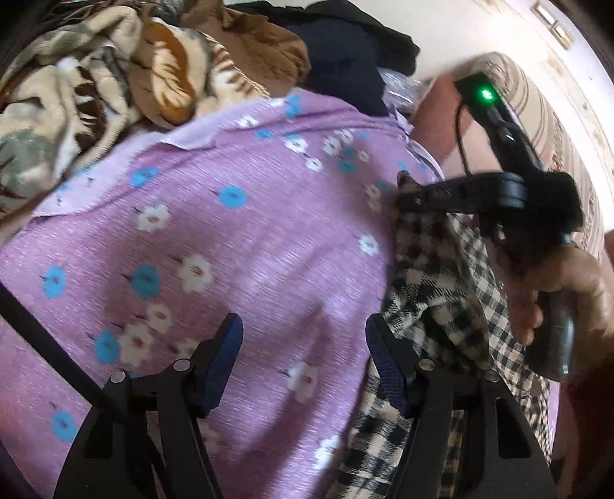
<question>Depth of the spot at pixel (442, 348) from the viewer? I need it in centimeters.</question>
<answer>roughly 18.9 centimeters</answer>
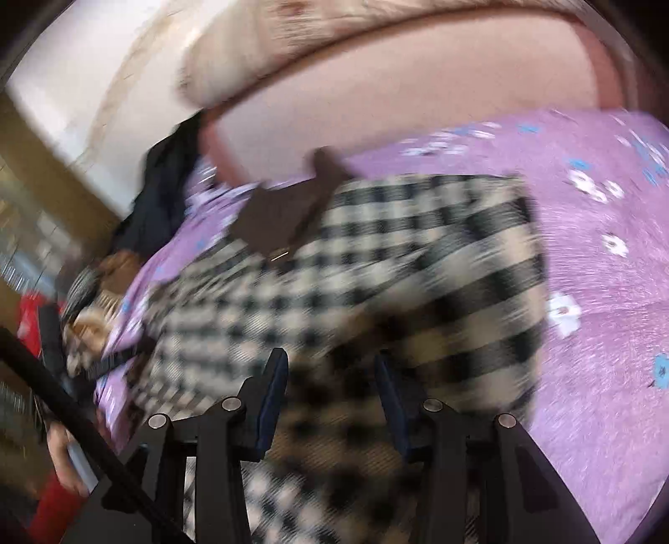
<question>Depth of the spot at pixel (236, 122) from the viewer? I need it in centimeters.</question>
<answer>roughly 34.6 centimeters</answer>
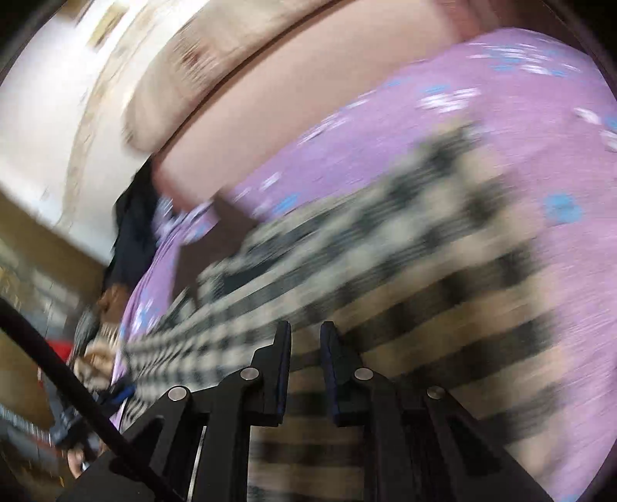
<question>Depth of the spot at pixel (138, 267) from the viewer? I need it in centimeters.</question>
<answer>roughly 50.9 centimeters</answer>
